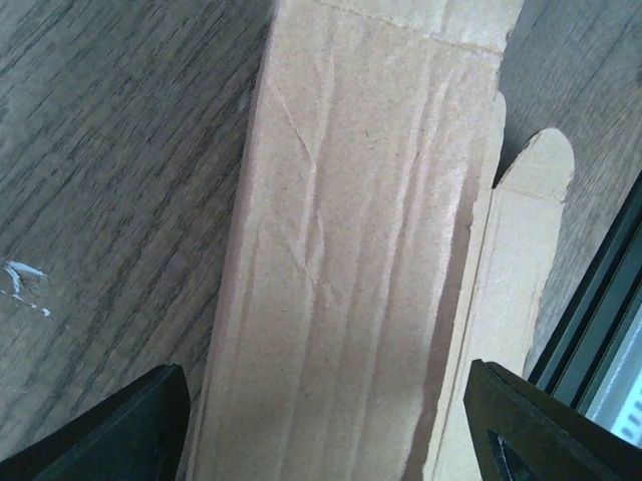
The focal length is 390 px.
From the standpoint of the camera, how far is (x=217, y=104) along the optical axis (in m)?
0.162

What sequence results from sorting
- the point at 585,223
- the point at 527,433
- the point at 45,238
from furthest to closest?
the point at 585,223, the point at 45,238, the point at 527,433

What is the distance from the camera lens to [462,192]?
85 millimetres

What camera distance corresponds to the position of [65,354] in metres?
0.150

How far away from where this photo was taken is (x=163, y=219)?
15.9cm

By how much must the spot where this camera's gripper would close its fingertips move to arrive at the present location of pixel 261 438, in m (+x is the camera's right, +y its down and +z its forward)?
(-0.014, 0.006, -0.013)

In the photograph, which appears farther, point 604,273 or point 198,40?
point 604,273

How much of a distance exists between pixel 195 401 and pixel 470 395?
12.4 cm

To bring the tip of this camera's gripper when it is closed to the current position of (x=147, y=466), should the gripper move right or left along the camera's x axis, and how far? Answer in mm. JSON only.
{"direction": "left", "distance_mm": 37}

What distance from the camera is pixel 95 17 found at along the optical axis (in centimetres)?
14.3

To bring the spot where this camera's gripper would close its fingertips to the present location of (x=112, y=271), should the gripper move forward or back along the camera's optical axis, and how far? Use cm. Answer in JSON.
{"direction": "forward", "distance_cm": 5.8}

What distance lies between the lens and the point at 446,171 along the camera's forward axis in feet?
0.278

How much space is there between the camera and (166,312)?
6.39 inches

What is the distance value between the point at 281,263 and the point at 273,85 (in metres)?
0.034

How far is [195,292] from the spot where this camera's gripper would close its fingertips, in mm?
91

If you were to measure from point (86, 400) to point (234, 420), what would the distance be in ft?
0.354

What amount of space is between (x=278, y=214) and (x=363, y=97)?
0.029 metres

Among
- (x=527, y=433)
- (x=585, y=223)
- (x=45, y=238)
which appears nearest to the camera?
(x=527, y=433)

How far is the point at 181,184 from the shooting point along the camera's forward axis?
16.0 cm

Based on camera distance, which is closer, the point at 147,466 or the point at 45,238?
the point at 147,466

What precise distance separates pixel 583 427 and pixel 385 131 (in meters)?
0.063

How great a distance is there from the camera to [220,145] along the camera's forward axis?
164mm

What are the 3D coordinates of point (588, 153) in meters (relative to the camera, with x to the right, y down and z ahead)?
(0.170, -0.058, 0.251)

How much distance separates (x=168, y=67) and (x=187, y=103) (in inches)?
0.59

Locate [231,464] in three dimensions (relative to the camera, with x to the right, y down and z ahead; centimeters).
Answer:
(-2.0, 4.6, 8.2)

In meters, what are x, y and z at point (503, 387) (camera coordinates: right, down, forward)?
(0.035, 0.028, 0.077)
